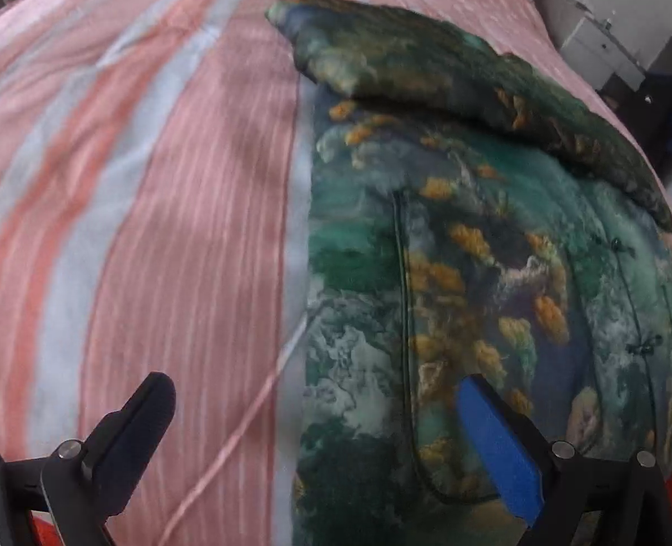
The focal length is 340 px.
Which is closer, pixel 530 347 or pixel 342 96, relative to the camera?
pixel 530 347

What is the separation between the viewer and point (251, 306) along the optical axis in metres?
0.126

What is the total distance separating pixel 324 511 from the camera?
0.081 m

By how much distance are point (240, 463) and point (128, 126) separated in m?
0.187

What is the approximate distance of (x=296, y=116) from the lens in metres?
0.197

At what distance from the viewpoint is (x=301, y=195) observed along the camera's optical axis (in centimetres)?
16.3

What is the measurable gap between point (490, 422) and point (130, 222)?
150 millimetres

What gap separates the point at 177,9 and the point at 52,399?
37.5 cm

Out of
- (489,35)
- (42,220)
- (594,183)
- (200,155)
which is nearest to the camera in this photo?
(42,220)

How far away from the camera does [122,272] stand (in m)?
0.115

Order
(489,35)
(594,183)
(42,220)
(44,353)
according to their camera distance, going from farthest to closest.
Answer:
(489,35), (594,183), (42,220), (44,353)

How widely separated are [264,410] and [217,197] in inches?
3.73

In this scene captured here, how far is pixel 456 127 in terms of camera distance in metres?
0.182

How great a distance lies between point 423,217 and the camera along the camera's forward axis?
0.126m

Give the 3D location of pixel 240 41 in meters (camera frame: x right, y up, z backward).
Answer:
(-0.078, 0.198, -0.237)

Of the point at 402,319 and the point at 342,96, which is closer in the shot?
the point at 402,319

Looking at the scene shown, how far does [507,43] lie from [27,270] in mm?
845

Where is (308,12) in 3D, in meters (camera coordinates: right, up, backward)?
(-0.016, 0.181, -0.188)

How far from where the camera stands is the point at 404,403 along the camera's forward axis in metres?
0.093

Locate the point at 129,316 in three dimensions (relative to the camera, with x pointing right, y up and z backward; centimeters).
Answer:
(-7.5, -1.5, -10.8)

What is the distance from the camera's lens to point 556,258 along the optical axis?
148 mm

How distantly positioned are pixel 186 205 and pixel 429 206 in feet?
0.338
